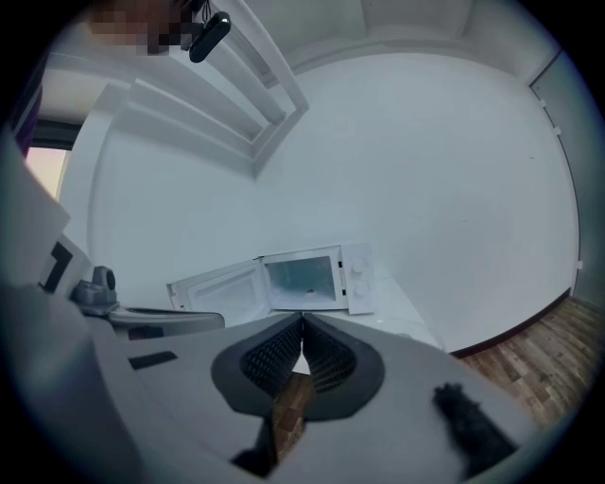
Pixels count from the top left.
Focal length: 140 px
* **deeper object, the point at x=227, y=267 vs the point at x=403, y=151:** the point at x=403, y=151
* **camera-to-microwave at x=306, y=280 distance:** 32.3 in
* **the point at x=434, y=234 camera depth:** 24.4 in
